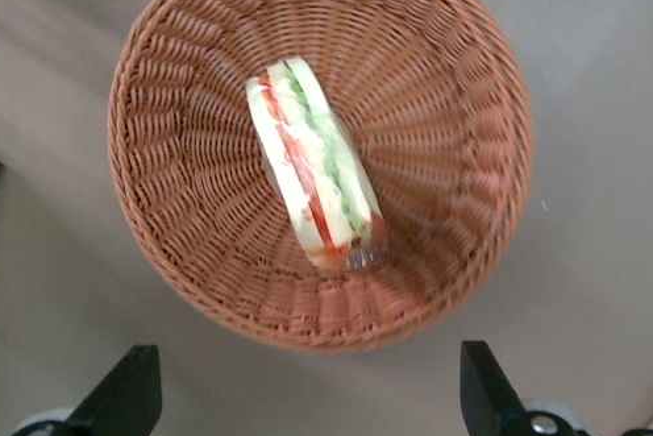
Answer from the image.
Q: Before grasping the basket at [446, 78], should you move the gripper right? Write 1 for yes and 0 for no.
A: 1
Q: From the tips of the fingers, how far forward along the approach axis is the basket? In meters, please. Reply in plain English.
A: Approx. 0.223 m.
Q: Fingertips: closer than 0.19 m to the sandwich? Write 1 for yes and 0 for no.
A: 1
